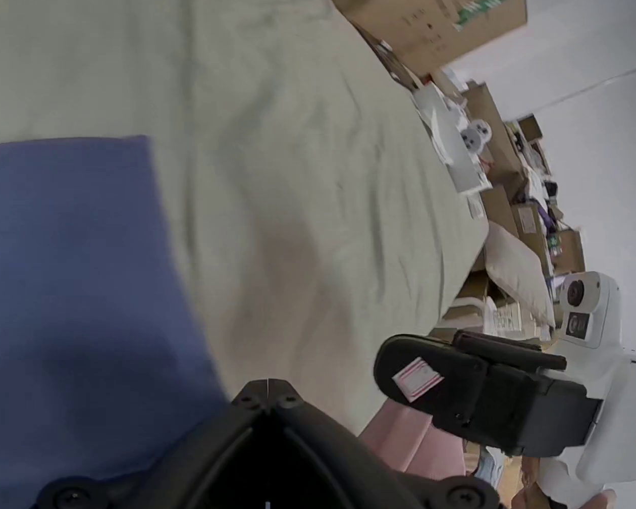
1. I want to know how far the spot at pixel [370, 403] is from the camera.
Approx. 7.9 inches
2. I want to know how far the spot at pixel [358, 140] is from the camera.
Approx. 11.5 inches
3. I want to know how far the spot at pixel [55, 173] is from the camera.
Approx. 3.3 inches
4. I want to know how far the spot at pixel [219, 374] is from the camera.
Approx. 4.8 inches
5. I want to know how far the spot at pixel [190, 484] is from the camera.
Approx. 1.8 inches
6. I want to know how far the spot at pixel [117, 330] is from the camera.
Approx. 3.6 inches
